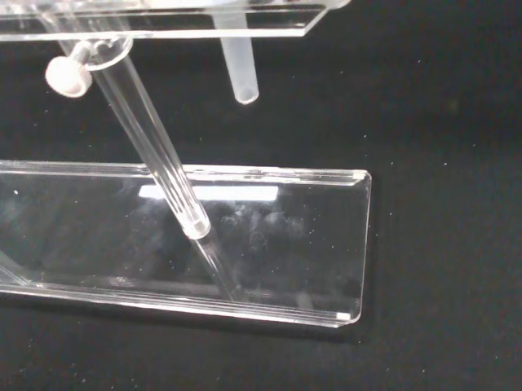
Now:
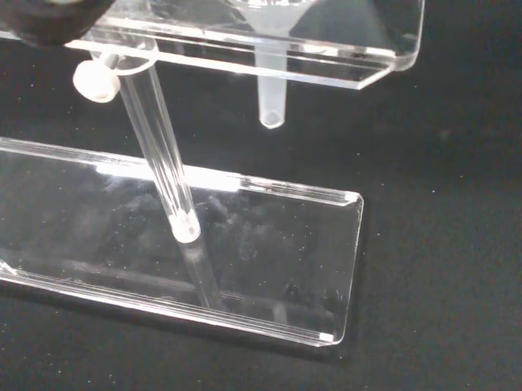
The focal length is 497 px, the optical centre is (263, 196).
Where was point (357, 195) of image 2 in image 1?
[365, 173]
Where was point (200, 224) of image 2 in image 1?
[209, 219]
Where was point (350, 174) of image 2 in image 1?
[356, 155]
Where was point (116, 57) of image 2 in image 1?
[86, 52]
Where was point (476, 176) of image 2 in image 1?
[487, 141]
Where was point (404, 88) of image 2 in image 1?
[406, 64]
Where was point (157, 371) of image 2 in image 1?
[177, 367]
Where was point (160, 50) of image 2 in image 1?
[110, 27]
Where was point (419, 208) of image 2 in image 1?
[430, 180]
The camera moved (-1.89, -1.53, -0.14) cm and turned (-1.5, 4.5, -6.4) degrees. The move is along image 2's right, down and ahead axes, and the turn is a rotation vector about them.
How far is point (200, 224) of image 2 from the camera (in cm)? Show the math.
Same point in image 1: (209, 219)
Lens distortion: small
With the camera's turn undone = (209, 219) rotated by (1.5, -4.5, 6.4) degrees = (168, 198)
Disparity in x = 168 - 200 = -32 px
Pixels from centre = 168 - 263 = -95 px
Depth = (focal length * move right - pixels from centre * move ahead) / disparity = (497 * (-1.89) - (-95) * (-0.14)) / (-32) = (-939.33 - 13.3) / (-32) = -952.63 / (-32) = 29.8 cm
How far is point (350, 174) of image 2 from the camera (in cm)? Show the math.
Same point in image 1: (356, 155)
Lens distortion: small
With the camera's turn undone = (356, 155) rotated by (1.5, -4.5, 6.4) degrees = (321, 151)
Disparity in x = 321 - 350 = -29 px
Pixels from centre = 321 - 263 = 58 px
Depth = (focal length * move right - pixels from centre * move ahead) / disparity = (497 * (-1.89) - 58 * (-0.14)) / (-29) = (-939.33 - (-8.12)) / (-29) = -931.21 / (-29) = 32.1 cm
